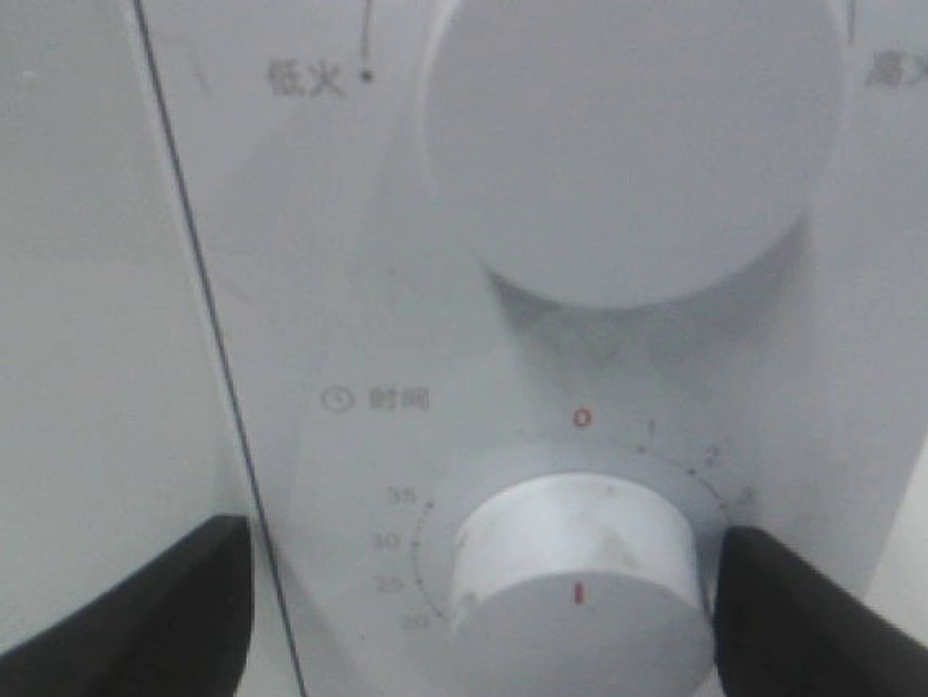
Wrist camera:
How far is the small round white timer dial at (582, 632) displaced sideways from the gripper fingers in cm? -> Just about 1.1 cm right.
